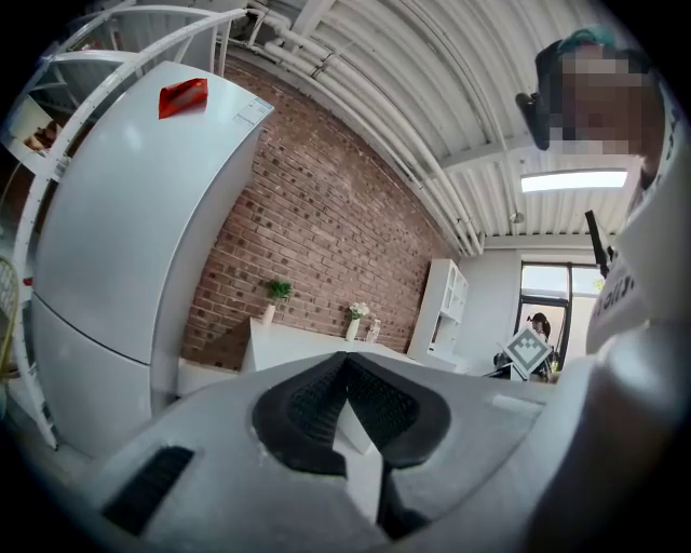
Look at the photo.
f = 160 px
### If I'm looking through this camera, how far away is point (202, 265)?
It's roughly 66.4 cm from the lens.

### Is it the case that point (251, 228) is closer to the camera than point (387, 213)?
Yes.

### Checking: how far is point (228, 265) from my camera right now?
I'd estimate 83.9 cm.

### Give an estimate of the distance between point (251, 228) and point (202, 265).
Around 36.4 cm, point to point.

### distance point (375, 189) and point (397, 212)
The distance is about 38.7 cm.

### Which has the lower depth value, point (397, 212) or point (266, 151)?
Point (266, 151) is nearer.

